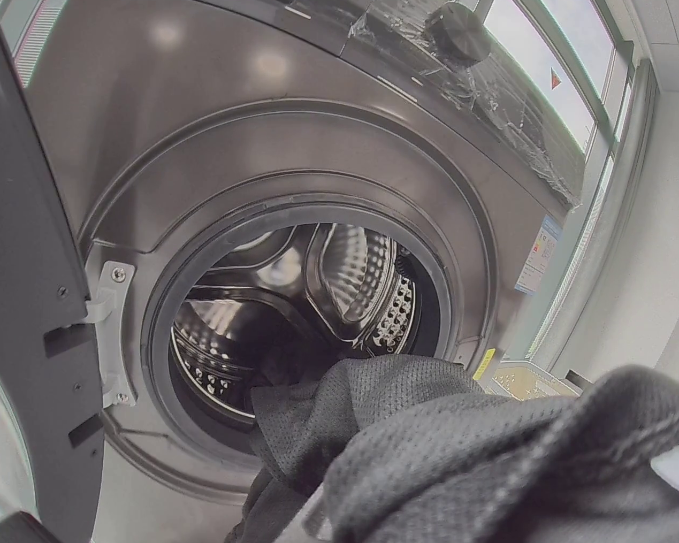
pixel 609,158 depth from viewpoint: 55 inches.
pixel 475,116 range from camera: 9 inches.
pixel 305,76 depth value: 7 inches.
